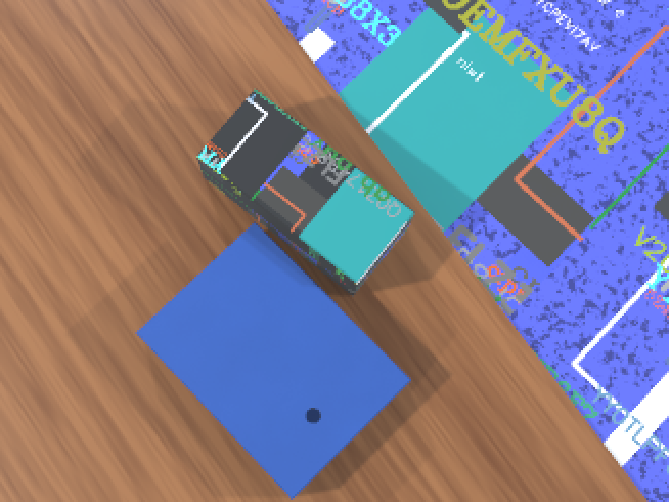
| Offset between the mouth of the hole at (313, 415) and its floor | 0.7 cm |
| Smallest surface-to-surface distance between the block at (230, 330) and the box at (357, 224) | 0.4 cm |
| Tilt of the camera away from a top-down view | 13° |
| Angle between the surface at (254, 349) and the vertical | 90° |
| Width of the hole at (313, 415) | 0.7 cm |
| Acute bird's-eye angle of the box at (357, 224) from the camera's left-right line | 39° |
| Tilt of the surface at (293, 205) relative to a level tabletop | 0° |
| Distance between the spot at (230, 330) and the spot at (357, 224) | 7.6 cm |
